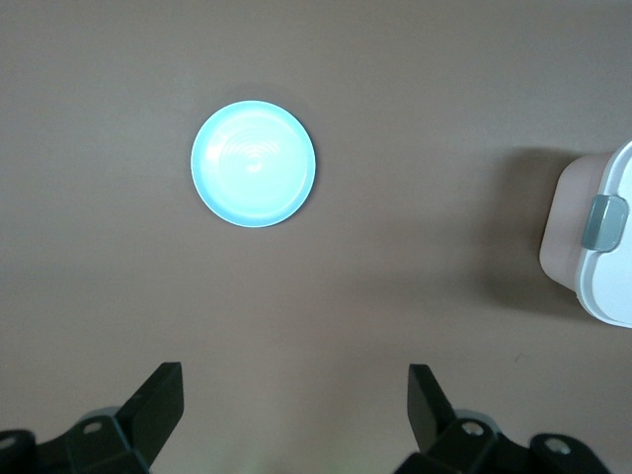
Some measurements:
What distance is point [170, 377] from the camera at? Measure in m. Round it.
Answer: 0.14 m
distance camera point [261, 253]
Measure in m. Round it.
Answer: 0.61 m
What's the distance to point [364, 358] from the camera position? Measure in m. Round it.
Answer: 0.63 m
I need to know if point [449, 210] is closer than 1 m to the camera. (Y/N)
Answer: Y
Estimate the distance that separates point [383, 194] and point [261, 253]. Measure in m. Round it.
Answer: 0.21 m
